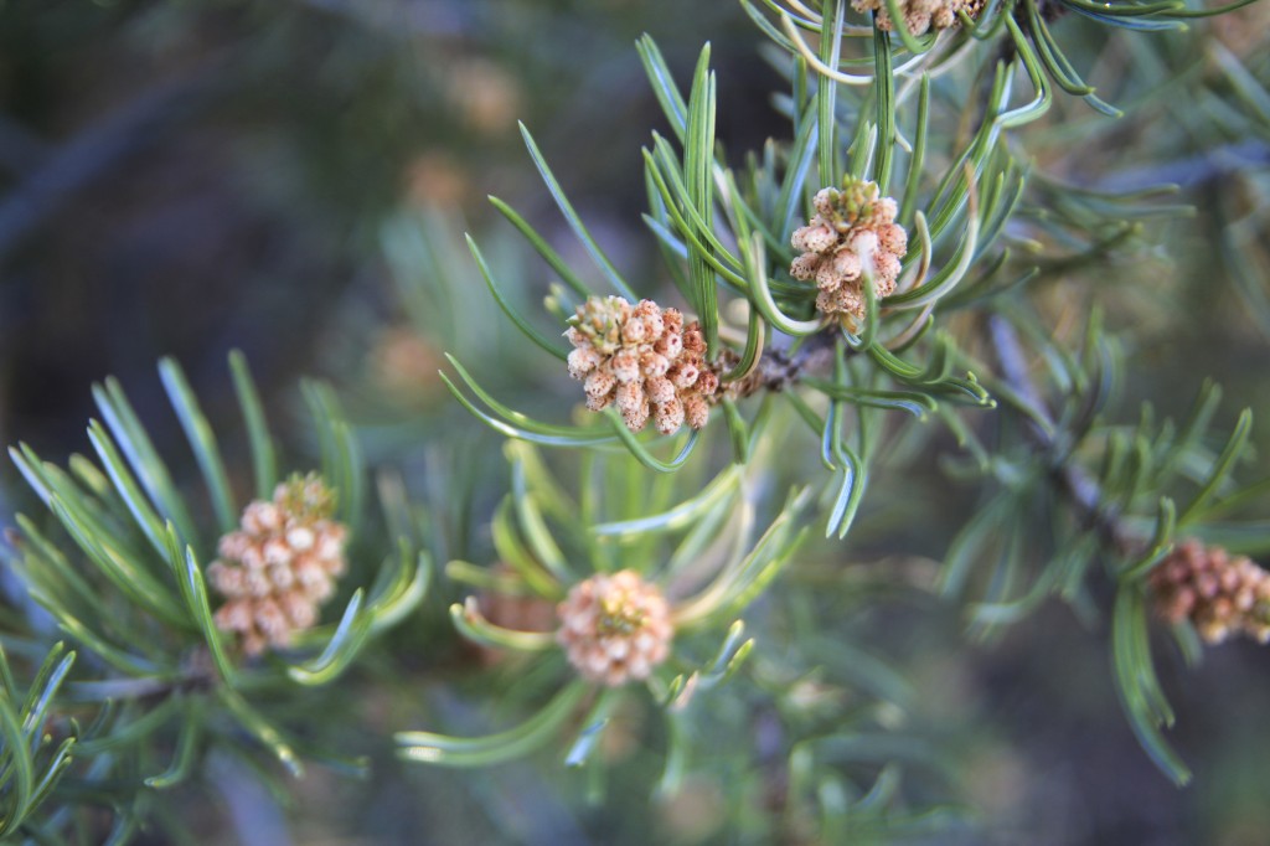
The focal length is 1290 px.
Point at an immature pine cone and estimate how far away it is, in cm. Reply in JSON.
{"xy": [278, 565], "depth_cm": 17.6}
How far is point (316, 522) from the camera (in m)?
0.180
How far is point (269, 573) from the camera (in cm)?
17.7
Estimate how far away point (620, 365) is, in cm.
14.5
